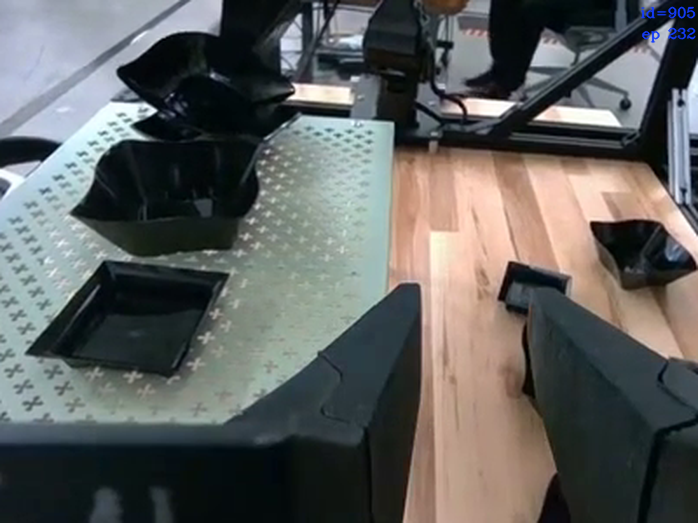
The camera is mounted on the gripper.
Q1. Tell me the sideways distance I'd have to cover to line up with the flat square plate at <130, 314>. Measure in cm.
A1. left 15.1cm

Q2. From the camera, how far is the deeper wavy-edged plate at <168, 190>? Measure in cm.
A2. ~34.0cm

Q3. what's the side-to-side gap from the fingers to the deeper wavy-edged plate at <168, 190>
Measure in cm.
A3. left 17.2cm

